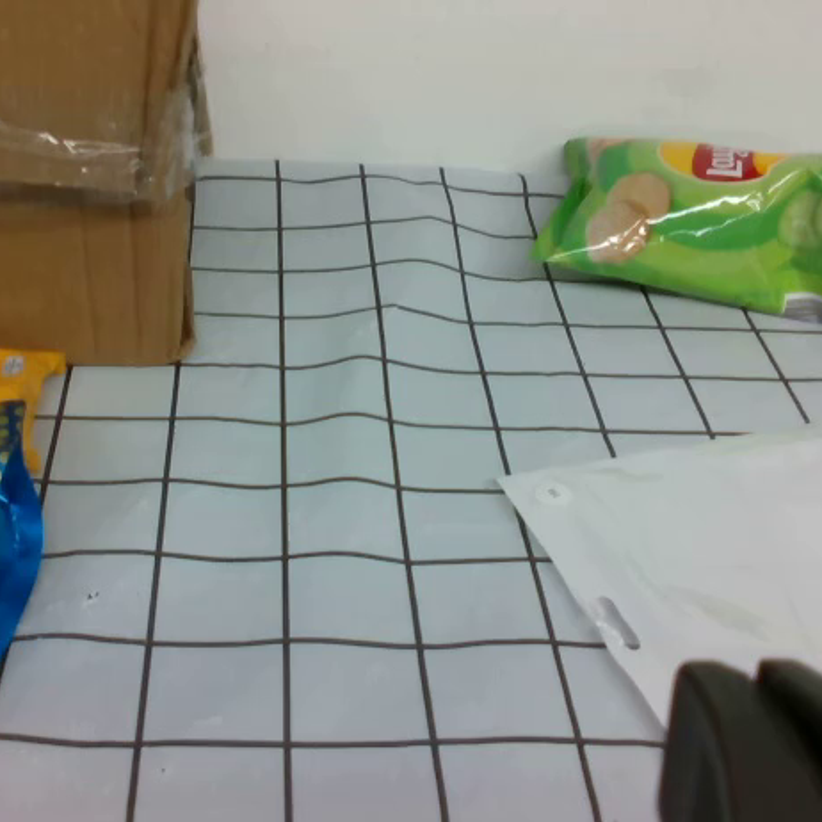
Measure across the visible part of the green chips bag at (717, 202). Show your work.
Actual span ≈ 7.7 cm
Endpoints: (712, 300), (721, 149)
Apparent span = sqrt((721 - 712)^2 + (300 - 149)^2) = 151 px
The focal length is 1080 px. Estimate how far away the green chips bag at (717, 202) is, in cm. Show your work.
Depth = focal length * actual span / apparent span = 1080 * 7.7 / 151 = 55.1 cm
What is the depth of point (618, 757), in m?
0.371
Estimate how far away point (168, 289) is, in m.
0.463
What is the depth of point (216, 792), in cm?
34.5
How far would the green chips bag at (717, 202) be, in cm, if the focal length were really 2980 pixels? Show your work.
Depth = focal length * actual span / apparent span = 2980 * 7.7 / 151 = 152.0 cm
